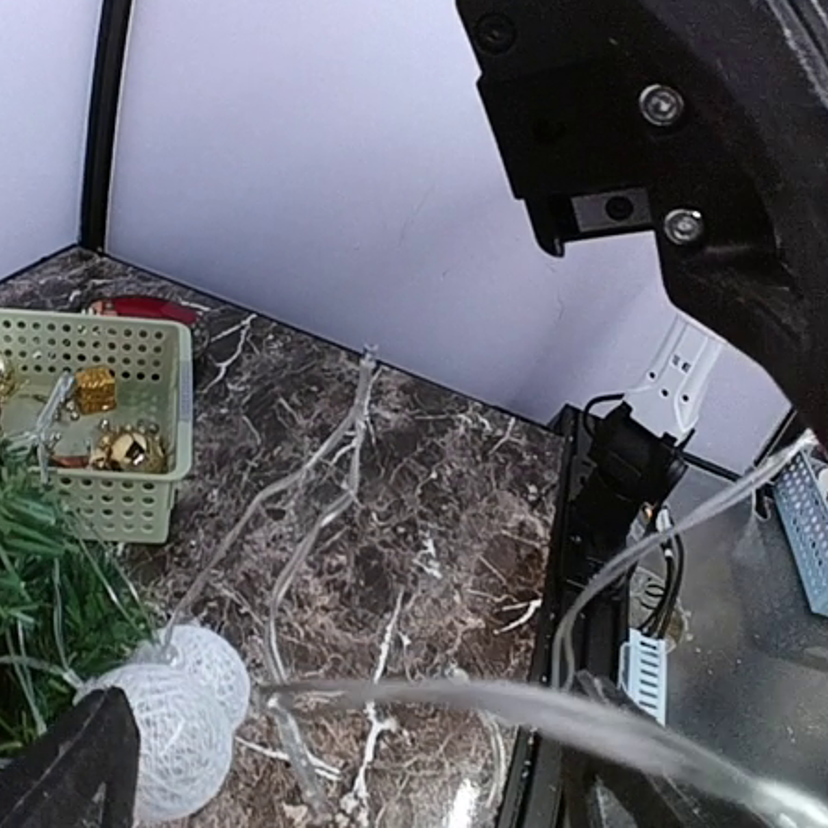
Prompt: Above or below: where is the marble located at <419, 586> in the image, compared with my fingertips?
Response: above

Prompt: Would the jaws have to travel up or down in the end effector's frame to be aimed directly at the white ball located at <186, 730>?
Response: down

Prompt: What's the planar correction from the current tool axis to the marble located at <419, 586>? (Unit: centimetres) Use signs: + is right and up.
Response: [6.4, -26.5]

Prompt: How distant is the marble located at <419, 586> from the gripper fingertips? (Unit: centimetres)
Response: 42.6

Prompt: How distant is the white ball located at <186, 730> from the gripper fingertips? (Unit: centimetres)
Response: 9.1

